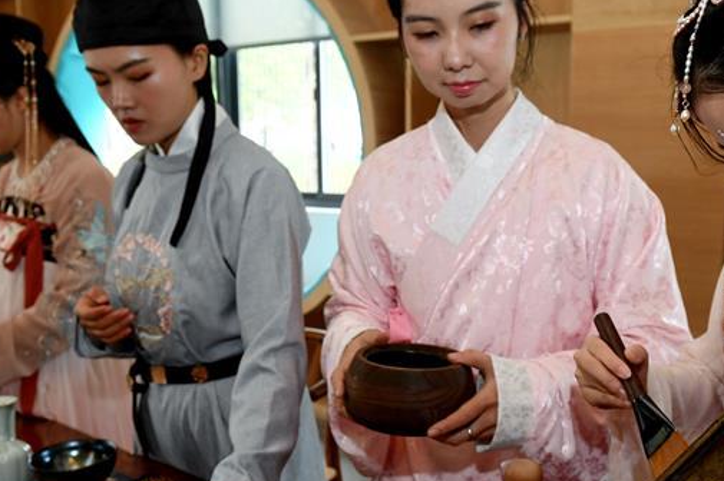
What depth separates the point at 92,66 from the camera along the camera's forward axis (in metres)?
1.77

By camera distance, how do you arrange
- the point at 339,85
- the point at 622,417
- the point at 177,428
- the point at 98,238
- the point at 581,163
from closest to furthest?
the point at 622,417
the point at 581,163
the point at 177,428
the point at 98,238
the point at 339,85

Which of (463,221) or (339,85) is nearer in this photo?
(463,221)

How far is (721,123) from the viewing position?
101 centimetres

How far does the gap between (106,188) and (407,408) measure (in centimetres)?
159

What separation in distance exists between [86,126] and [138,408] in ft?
12.6

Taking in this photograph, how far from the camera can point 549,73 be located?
361cm

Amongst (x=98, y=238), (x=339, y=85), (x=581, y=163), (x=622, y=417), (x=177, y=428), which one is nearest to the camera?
(x=622, y=417)

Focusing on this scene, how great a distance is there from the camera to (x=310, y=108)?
4.86 m

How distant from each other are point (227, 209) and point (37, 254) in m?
1.01

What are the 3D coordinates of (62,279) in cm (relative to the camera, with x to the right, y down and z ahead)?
(-78, 11, 236)

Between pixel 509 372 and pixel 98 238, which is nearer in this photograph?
pixel 509 372

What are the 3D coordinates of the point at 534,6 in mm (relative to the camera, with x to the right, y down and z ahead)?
(318, -430, 1663)

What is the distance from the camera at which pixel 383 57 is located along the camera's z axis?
3.94m

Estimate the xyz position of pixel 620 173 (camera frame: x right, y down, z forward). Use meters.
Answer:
(0.43, -0.11, 1.49)

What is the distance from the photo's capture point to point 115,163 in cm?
553

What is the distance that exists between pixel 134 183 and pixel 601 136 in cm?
169

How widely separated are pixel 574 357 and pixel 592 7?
2.06m

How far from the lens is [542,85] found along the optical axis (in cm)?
362

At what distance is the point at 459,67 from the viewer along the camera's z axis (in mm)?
1468

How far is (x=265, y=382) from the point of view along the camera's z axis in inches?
58.7

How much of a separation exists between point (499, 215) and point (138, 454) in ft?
3.00

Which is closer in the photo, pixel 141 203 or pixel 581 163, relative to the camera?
pixel 581 163
